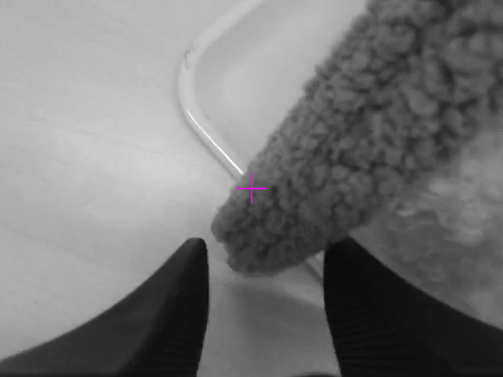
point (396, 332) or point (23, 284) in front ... point (396, 332)
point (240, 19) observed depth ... 6.8 inches
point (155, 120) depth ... 6.6 inches
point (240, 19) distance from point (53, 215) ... 4.5 inches
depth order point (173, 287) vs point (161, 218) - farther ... point (161, 218)
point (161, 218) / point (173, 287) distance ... 3.1 inches
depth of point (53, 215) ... 6.3 inches
